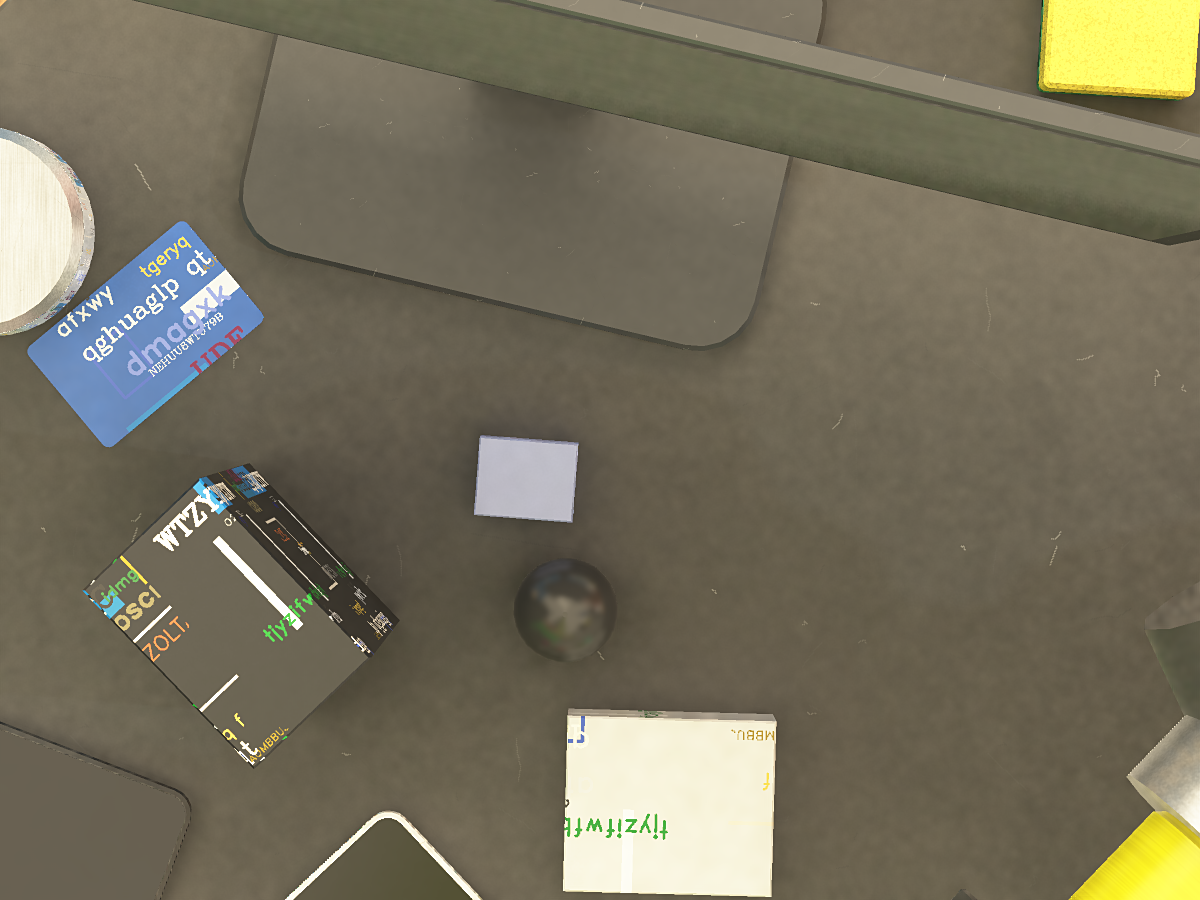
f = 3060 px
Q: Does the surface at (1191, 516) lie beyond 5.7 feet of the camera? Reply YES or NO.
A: NO
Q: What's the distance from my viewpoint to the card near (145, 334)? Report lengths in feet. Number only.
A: 4.2
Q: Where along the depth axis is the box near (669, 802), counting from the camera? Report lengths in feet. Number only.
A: 4.1
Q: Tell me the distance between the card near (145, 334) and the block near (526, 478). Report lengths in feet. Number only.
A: 0.6
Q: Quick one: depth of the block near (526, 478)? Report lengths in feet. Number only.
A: 4.1
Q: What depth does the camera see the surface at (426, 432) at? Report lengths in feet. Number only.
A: 4.2
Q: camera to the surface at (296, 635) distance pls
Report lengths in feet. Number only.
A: 3.7
